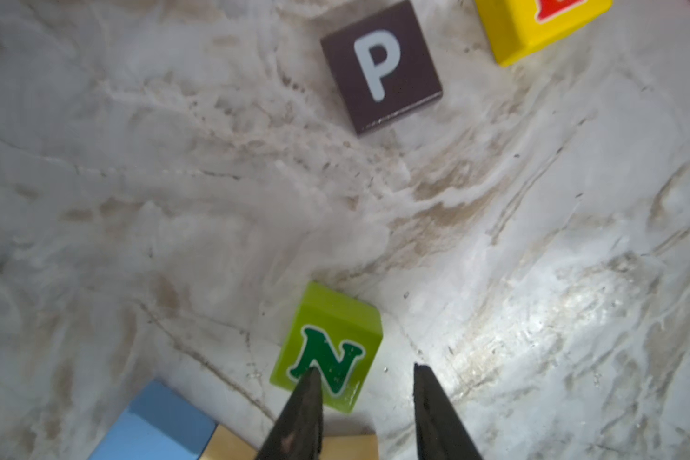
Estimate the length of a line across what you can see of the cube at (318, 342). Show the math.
Physical span ≈ 2.8 cm
Edge pixels: (290, 331), (370, 364)
Apparent span = √((370 − 290)² + (364 − 331)²) = 87 px
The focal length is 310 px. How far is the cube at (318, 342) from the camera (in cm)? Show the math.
Distance from the camera = focal length × physical span ÷ apparent span = 310 × 2.8 ÷ 87 = 10.0 cm
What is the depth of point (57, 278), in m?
0.113
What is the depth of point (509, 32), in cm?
9.6
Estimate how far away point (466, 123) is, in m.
0.113
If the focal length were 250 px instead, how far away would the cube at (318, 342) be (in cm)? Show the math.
Distance from the camera = focal length × physical span ÷ apparent span = 250 × 2.8 ÷ 87 = 8.0 cm
